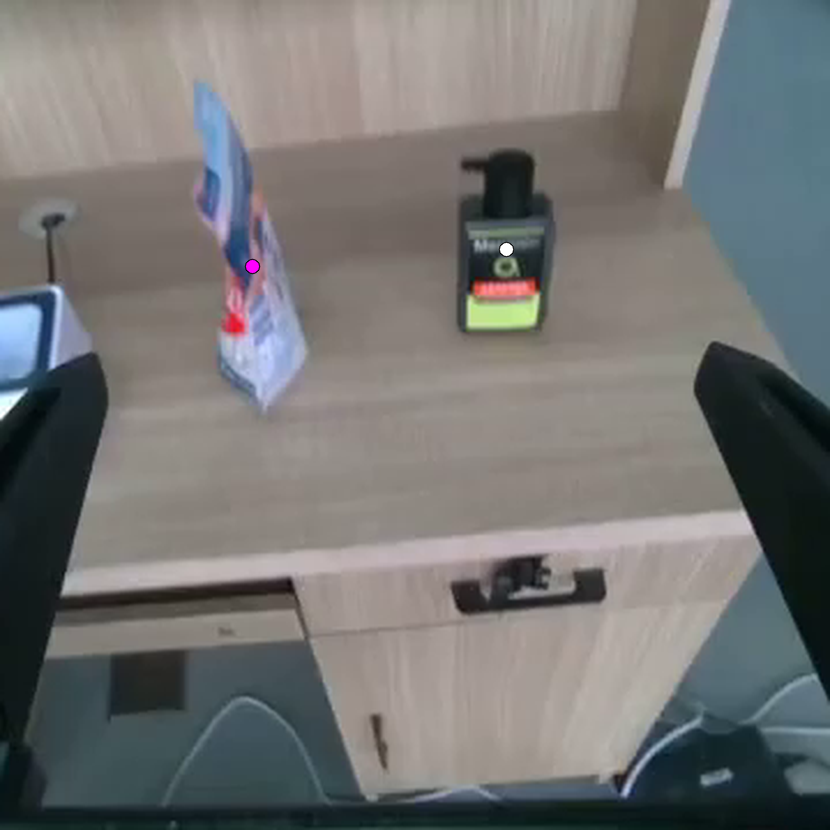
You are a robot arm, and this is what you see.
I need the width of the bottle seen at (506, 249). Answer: I'd say 64 mm.
